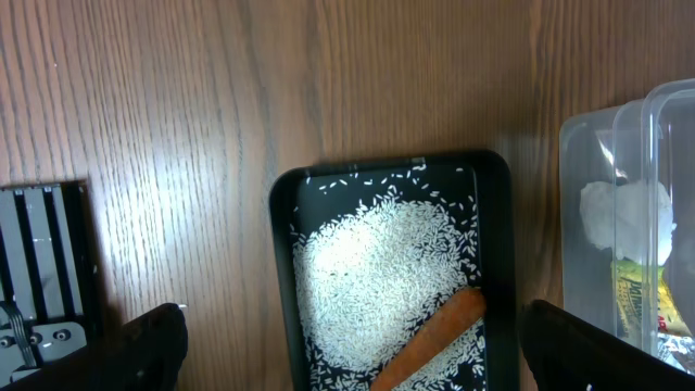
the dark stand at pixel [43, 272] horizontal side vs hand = Left
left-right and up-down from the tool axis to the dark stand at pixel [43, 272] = Left by 23.0 cm, then down by 9.5 cm
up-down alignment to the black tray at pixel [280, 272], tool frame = Down by 11.6 cm
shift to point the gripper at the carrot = Right by 7.3 cm, then down by 16.8 cm
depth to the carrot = 30.2 cm
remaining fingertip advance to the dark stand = 13.9 cm
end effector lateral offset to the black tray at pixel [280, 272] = Left by 5.8 cm
